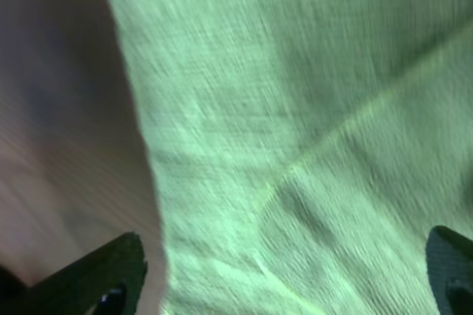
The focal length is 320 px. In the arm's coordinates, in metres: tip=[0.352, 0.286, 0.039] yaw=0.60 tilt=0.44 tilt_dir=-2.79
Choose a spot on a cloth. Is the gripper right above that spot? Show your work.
Cloth: pixel (363, 95)
Where the gripper would land: (325, 186)
Error right in the image: about 0.013 m
Error up in the image: about 0.042 m
Image right, in the arm's axes = (cos(yaw), sin(yaw)) = (cos(0.60), sin(0.60)) = (0.825, 0.565)
Image up, in the arm's axes = (-sin(yaw), cos(yaw)) = (-0.565, 0.825)
Move = error right * image right + error up * image up = 0.013 * (0.825, 0.565) + 0.042 * (-0.565, 0.825) = (-0.013, 0.042) m
Goal = tip + move = (0.352, 0.286) + (-0.013, 0.042) = (0.339, 0.328) m
Distance to move = sqrt((-0.013)^2 + 0.042^2) = 0.044 m
Lined up (within 0.02 m)? 0.044 >= 0.02, so no
